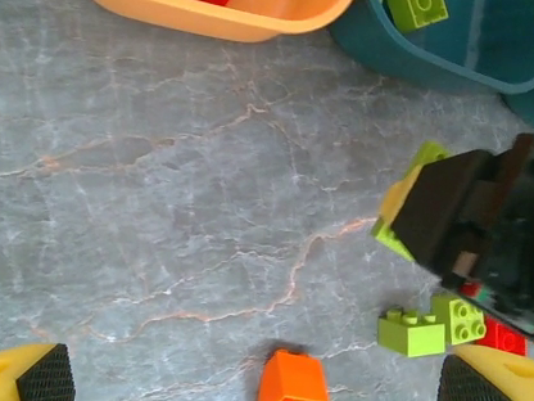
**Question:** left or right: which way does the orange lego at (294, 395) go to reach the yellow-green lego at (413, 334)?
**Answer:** Right.

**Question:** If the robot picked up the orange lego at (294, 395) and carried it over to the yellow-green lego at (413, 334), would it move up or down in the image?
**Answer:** Up.

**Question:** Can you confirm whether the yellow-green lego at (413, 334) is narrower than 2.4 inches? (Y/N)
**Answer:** Y.

